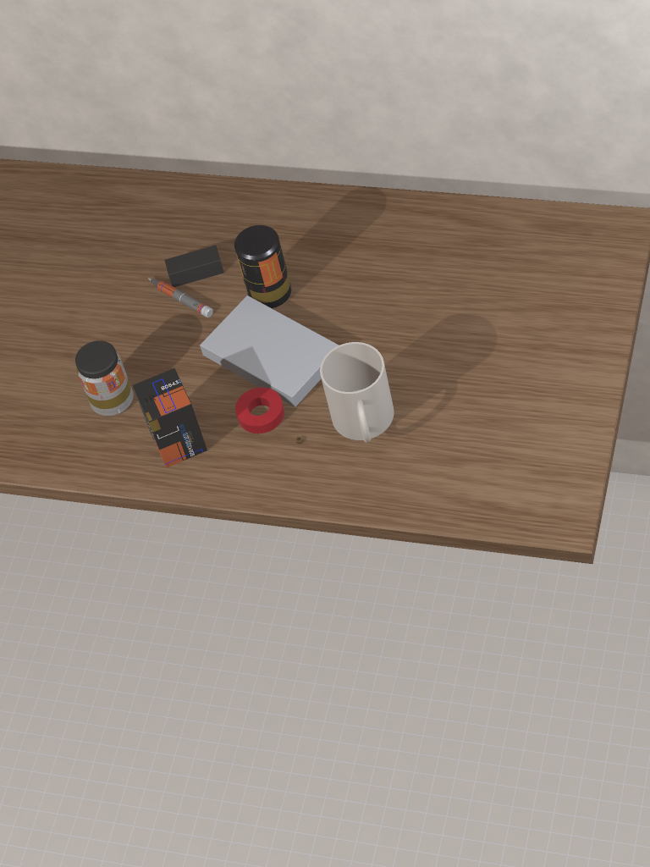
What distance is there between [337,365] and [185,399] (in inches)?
8.66

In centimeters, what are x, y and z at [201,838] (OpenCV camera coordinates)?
(-20.8, 68.4, 352.0)

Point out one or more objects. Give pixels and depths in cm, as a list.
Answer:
- marker [183, 297]: 312.8 cm

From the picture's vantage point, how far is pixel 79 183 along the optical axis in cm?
331.9

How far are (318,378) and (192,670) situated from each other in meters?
0.891

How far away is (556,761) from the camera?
137.94 inches

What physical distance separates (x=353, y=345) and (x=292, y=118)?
1.619 ft

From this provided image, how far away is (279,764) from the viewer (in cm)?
357.8

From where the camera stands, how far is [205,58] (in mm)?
3161

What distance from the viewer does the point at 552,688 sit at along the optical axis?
3584 mm

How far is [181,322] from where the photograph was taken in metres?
3.120

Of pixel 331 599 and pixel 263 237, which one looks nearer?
pixel 263 237

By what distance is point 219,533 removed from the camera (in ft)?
12.710

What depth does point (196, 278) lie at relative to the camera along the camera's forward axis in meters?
3.158

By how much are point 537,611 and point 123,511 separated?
816 mm

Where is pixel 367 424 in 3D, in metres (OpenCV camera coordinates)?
(0.060, -0.012, 2.916)

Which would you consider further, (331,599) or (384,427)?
(331,599)

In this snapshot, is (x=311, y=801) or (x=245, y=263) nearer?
(x=245, y=263)
